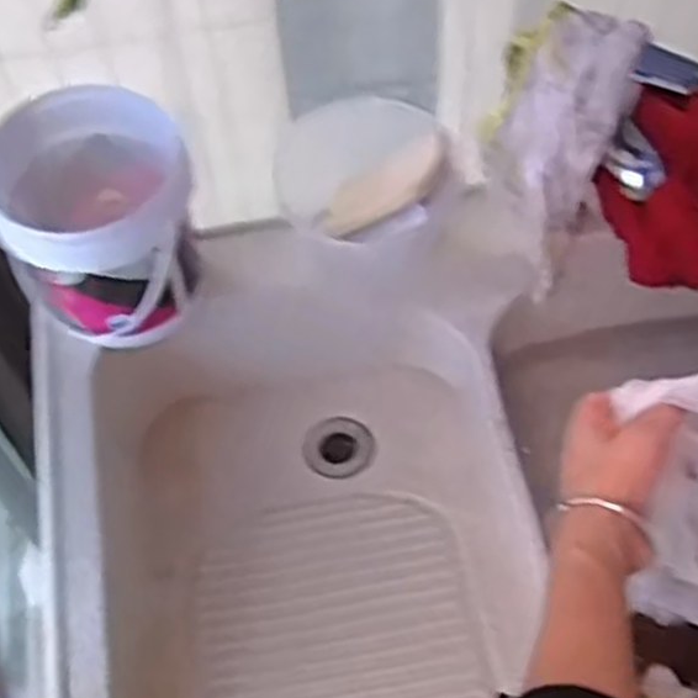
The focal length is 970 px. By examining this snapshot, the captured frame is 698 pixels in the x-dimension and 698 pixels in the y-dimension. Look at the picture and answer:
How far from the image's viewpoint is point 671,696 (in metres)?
0.712

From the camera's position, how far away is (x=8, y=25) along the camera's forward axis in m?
0.914

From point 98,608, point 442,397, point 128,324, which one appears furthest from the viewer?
point 442,397

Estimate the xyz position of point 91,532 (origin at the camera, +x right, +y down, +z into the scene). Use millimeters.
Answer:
(-189, 137, 702)

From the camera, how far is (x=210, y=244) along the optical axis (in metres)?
0.852

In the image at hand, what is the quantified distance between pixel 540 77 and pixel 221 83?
356 millimetres

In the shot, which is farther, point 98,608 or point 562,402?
point 562,402

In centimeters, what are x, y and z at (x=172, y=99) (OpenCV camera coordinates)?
(-16.5, -22.3, 98.2)

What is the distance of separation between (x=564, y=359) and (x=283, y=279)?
0.284m

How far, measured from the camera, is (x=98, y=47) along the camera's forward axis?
937mm

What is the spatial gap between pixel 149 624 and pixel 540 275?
0.426m

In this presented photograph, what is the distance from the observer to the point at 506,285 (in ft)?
2.812

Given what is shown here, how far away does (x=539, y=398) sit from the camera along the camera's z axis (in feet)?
3.087

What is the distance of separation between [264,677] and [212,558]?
0.124 m

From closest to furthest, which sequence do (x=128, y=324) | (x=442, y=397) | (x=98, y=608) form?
(x=98, y=608)
(x=128, y=324)
(x=442, y=397)

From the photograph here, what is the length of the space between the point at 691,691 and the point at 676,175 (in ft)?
1.313

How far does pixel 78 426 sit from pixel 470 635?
34.6 cm

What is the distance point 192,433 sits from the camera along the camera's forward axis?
2.870 ft

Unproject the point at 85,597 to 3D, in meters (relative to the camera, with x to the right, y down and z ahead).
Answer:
(-0.188, 0.179, 0.674)

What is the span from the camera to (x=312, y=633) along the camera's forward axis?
732mm

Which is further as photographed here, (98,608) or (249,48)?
(249,48)

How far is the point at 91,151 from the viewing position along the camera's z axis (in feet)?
2.672

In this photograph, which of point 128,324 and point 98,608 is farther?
point 128,324
